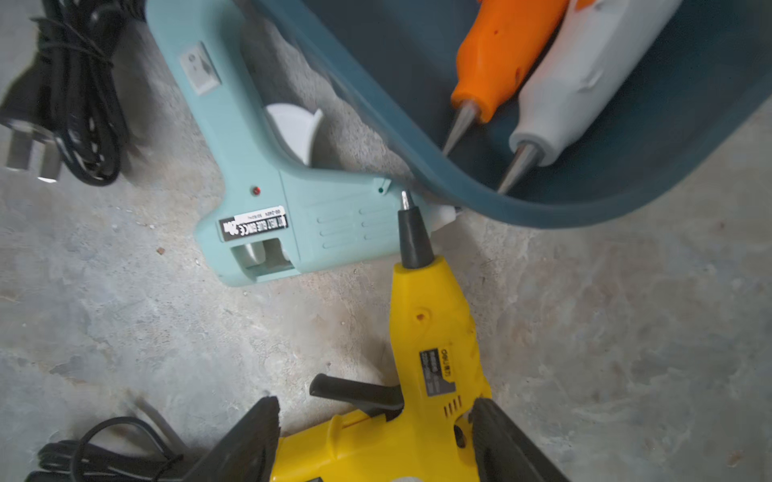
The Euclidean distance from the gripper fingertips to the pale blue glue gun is 76 mm.
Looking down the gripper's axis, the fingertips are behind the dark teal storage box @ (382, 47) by 97 mm.
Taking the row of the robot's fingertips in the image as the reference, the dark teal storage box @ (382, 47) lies above it.
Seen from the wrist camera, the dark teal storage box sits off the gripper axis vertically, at 113 mm up.
